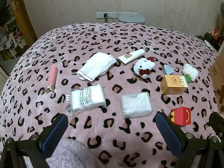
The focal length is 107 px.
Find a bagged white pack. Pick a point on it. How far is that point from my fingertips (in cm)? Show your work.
Where the fingertips would meet: pixel (112, 110), depth ≈ 13.1 cm
Bagged white pack: pixel (85, 98), depth ≈ 27.1 cm
Forward = object depth − fingertip depth = 27.1 − 13.1 = 14.0 cm
Right of the fingertips ≈ -7.0 cm
Down from the fingertips ≈ 0.5 cm
Distance = √(forward² + right² + down²) = √(14.0² + (-7.0)² + 0.5²) = 15.7 cm
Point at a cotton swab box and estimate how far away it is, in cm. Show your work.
Pixel: (136, 104)
Opposite edges: (134, 93), (137, 117)
Apparent size = √((137 − 134)² + (117 − 93)²) = 24 px
Physical size ≈ 6.4 cm
Distance from the camera = focal length × physical size / apparent size = 107 × 6.4 / 24 = 28.5 cm
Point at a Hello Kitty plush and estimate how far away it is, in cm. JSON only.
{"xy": [144, 67], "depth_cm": 31.9}
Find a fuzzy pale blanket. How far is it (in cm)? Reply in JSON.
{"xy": [80, 160], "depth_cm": 18.6}
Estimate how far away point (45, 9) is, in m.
1.015
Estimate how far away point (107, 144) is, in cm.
23.8
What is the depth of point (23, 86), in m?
0.332
